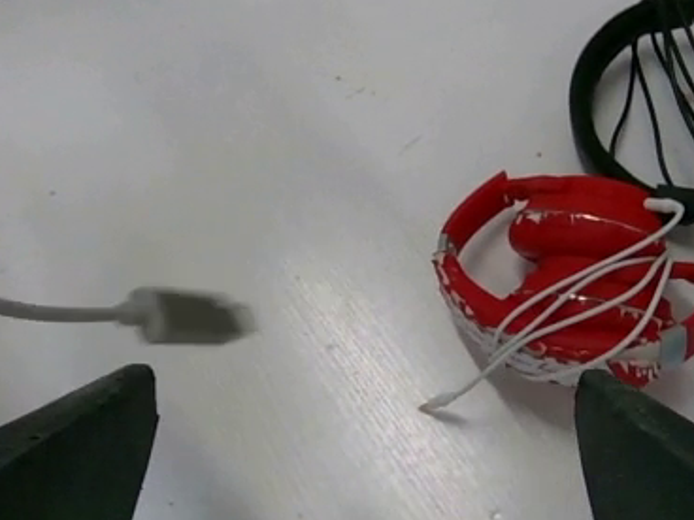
- What's the distance to the headphones at <591, 308> from the camera position?
- approximately 36.1 cm
- Operator check: the headphones at <591, 308> left or right of TCP?
- right
